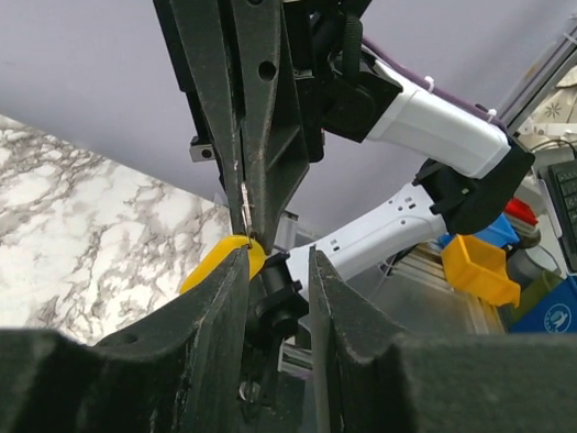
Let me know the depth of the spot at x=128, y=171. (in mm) It's roughly 772 mm from the lens.
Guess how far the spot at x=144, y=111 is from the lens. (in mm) I'd say 756 mm.
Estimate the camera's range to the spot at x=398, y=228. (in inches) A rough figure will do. Roughly 20 in from the viewpoint.
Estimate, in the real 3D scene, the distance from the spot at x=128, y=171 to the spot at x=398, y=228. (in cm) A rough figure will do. Roughly 51 cm in a straight line.
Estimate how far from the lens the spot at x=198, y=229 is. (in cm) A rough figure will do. Somewhere near 75 cm.
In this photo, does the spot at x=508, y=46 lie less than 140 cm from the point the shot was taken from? Yes.
